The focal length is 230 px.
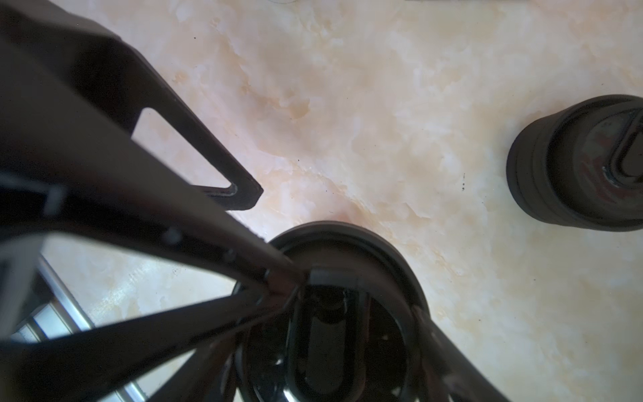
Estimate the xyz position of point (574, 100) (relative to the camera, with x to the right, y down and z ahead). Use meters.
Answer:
(0.224, -0.078, 0.199)

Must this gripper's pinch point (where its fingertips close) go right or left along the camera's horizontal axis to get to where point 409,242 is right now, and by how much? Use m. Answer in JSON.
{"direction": "right", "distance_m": 0.078}

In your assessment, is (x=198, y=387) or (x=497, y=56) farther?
(x=497, y=56)

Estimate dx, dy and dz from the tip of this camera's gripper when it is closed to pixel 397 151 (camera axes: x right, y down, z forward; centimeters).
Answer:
(6.6, -8.6, 10.8)

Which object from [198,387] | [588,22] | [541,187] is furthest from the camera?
[588,22]

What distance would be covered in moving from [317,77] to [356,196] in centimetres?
10.6

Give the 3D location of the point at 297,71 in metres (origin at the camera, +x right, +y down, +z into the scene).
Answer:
(-0.023, -0.104, 0.204)

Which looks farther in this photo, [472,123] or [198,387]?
[472,123]

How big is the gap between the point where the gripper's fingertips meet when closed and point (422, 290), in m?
0.05

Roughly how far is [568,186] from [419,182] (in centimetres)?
9.7

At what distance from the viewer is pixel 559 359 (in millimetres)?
203

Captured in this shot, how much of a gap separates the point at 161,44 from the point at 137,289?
212 millimetres

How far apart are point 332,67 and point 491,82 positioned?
14.3 cm

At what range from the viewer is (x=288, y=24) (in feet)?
0.67

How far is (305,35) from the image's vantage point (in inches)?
7.99

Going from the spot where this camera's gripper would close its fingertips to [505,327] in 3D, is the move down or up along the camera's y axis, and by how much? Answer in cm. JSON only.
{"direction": "down", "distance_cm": 6.1}

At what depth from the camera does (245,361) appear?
0.09 metres

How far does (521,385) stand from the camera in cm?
20.4

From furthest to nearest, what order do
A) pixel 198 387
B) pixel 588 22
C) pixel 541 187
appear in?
1. pixel 588 22
2. pixel 541 187
3. pixel 198 387

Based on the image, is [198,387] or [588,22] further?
[588,22]

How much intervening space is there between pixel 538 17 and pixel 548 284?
0.729 feet

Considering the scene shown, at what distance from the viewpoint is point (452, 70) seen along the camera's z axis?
0.20 meters

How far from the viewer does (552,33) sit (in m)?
0.20

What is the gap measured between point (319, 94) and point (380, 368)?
18.9cm

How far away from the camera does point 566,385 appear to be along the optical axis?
0.20 m

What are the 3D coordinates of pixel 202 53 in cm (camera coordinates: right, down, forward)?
(-11.0, -12.0, 20.5)

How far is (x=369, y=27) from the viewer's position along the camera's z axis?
7.93 inches
